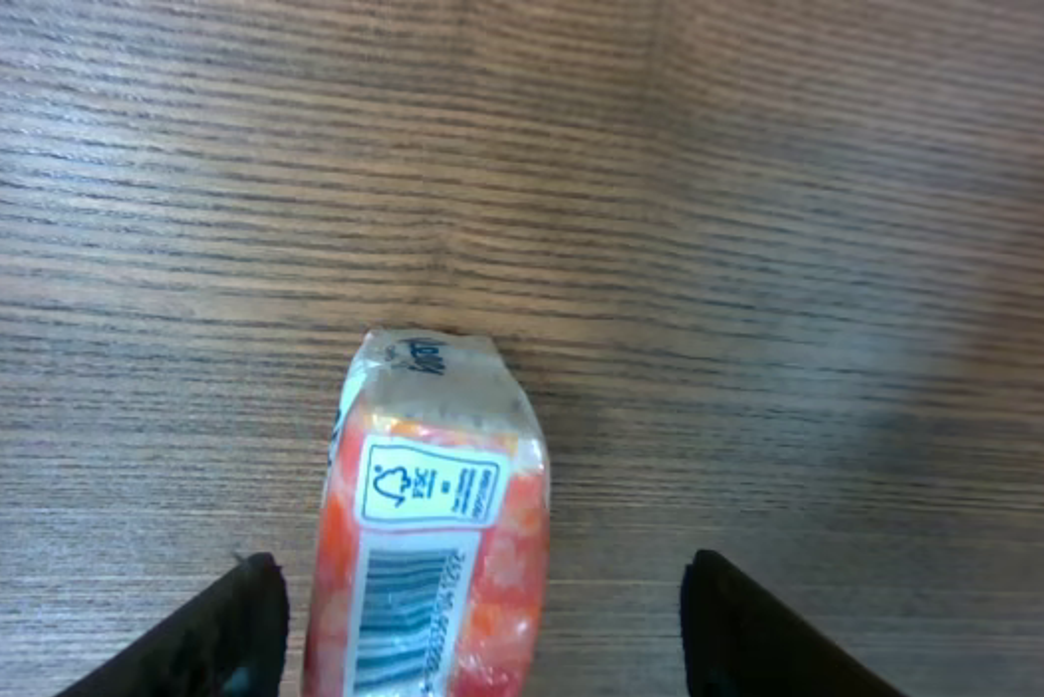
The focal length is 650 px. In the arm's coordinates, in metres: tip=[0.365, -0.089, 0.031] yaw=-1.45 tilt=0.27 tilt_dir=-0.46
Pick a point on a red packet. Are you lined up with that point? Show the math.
Red packet: pixel (431, 568)
Going straight down, the gripper lands at: (480, 586)
Error right in the picture ≈ -0.007 m
Error up in the picture ≈ 0.005 m
Picture right, in the arm's axes = (cos(yaw), sin(yaw)) = (cos(-1.45), sin(-1.45)) = (0.121, -0.993)
Picture up, in the arm's axes = (-sin(yaw), cos(yaw)) = (0.993, 0.121)
Move = error right × picture right + error up × picture up = -0.007 × (0.121, -0.993) + 0.005 × (0.993, 0.121) = (0.004, 0.008) m
New position = tip + move = (0.365, -0.089) + (0.004, 0.008) = (0.369, -0.081) m
Distance to move = √(0.004² + 0.008²) = 0.009 m
Lined up (within 0.02 m)? 0.009 < 0.02, so yes
